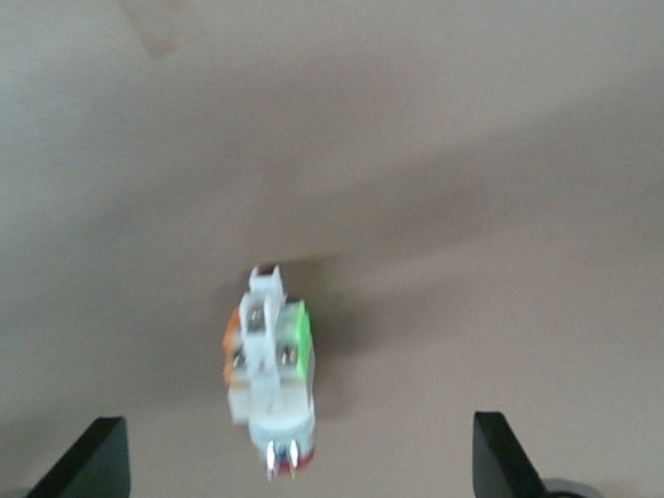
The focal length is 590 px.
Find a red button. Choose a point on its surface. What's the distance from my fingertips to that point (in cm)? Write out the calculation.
Where the fingertips would meet: pixel (304, 428), depth ~ 16.4 cm
Red button: pixel (269, 367), depth ~ 21.5 cm
Ahead = object depth - fingertip depth = 21.5 - 16.4 = 5.1 cm
Right of the fingertips ~ -1.6 cm
Down from the fingertips ~ -0.3 cm
Straight-line distance = sqrt(ahead**2 + right**2 + down**2) = sqrt(5.1**2 + (-1.6)**2 + (-0.3)**2) = 5.4 cm
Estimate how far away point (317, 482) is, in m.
0.28
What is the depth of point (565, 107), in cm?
21.2
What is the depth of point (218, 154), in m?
0.22
